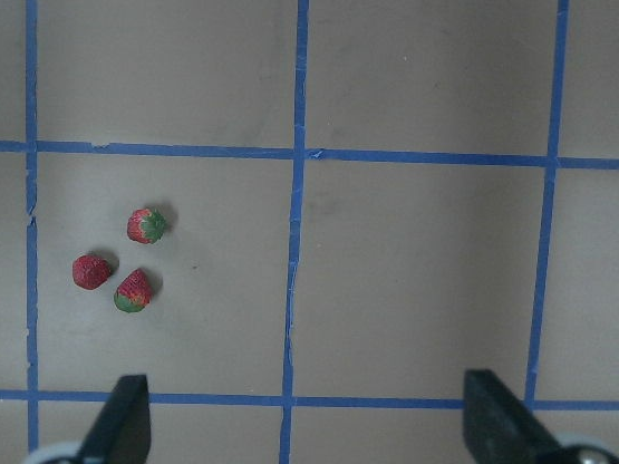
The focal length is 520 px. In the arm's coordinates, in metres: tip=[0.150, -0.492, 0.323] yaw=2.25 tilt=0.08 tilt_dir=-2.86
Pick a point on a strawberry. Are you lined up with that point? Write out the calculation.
Strawberry: pixel (132, 297)
Spot straight below the gripper: (270, 248)
Offset right in the picture ≈ -0.123 m
Offset up in the picture ≈ -0.034 m
Picture right, in the arm's axes = (cos(yaw), sin(yaw)) = (cos(2.25), sin(2.25)) = (-0.628, 0.778)
Picture up, in the arm's axes = (-sin(yaw), cos(yaw)) = (-0.778, -0.628)
Move = offset right * picture right + offset up * picture up = -0.123 * (-0.628, 0.778) + (-0.034) * (-0.778, -0.628) = (0.104, -0.074) m
Goal = tip + move = (0.150, -0.492) + (0.104, -0.074) = (0.254, -0.566) m
Distance to move = sqrt(0.104^2 + (-0.074)^2) = 0.128 m
Lined up (within 0.02 m)? 0.128 >= 0.02, so no
